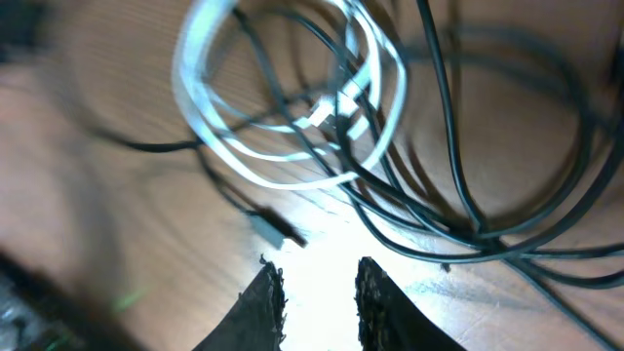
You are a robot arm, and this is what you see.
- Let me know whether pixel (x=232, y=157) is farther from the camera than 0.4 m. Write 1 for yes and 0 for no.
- 0
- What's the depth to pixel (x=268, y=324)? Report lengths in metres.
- I'd estimate 0.076 m.
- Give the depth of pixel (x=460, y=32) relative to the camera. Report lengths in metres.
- 0.160 m.
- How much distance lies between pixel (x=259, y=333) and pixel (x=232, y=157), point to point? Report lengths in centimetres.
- It comes to 17.1 cm.
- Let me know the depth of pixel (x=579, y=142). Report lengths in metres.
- 0.146 m.
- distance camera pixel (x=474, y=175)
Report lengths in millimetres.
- Maybe 165 mm.
